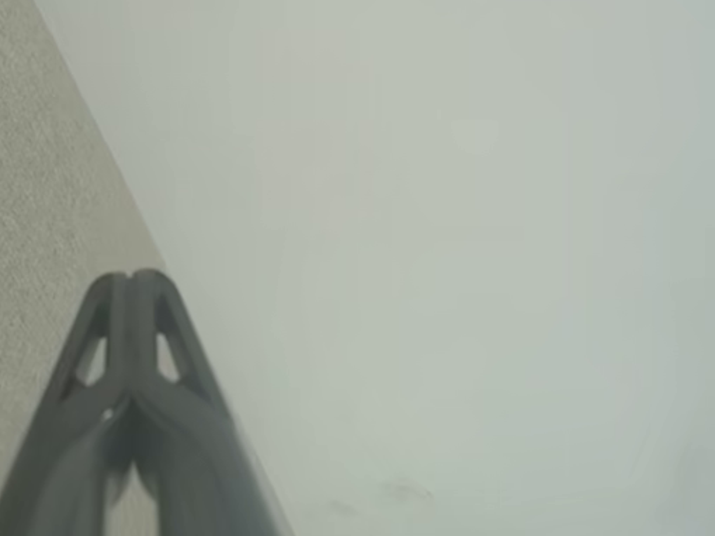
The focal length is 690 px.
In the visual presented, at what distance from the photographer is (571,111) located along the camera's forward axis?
2.160ft

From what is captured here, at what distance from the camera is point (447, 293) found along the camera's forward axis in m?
0.777

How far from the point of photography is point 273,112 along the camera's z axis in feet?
2.011

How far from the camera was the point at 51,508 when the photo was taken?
61 mm

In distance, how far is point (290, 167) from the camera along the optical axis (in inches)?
25.66

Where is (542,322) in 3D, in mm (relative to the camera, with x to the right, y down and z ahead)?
(190, 57, 820)

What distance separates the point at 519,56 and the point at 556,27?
3.4 cm

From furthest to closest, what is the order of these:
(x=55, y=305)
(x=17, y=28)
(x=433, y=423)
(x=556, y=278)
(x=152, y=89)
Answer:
(x=433, y=423) > (x=556, y=278) > (x=152, y=89) > (x=17, y=28) > (x=55, y=305)

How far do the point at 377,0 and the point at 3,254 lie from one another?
16.12 inches

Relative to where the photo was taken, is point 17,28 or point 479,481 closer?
point 17,28

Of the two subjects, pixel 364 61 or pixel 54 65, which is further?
pixel 364 61

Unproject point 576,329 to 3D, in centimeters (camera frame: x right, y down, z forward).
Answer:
(22.6, 6.4, 83.1)

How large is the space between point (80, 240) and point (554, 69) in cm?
45.0

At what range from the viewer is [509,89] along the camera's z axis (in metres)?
0.634

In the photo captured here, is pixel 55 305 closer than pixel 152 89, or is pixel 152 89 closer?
pixel 55 305

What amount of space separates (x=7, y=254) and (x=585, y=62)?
0.523 m

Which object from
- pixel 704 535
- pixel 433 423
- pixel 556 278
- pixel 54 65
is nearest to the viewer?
pixel 54 65

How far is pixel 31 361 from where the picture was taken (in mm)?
251

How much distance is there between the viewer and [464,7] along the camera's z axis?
0.582 meters

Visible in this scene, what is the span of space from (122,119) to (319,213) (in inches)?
8.33

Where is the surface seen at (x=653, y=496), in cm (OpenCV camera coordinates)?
(37.9, 30.1, 105.0)

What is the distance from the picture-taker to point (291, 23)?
0.565 m

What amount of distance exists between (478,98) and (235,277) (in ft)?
0.948
